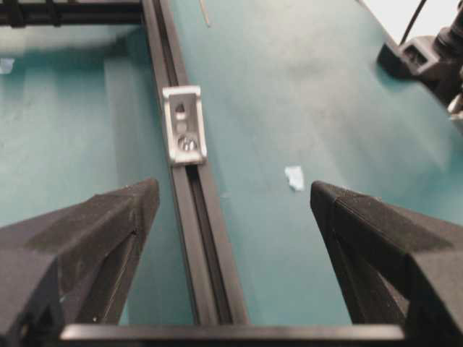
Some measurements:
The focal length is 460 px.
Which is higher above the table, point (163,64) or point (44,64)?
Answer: point (163,64)
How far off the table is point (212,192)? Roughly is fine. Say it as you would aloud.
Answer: four centimetres
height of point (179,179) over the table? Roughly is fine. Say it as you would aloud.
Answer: four centimetres
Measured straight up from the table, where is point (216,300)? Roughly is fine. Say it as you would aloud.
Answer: three centimetres
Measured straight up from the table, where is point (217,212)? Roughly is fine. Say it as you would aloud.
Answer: four centimetres
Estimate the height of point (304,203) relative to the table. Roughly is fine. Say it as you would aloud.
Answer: zero centimetres
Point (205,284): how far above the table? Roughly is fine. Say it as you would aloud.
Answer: four centimetres
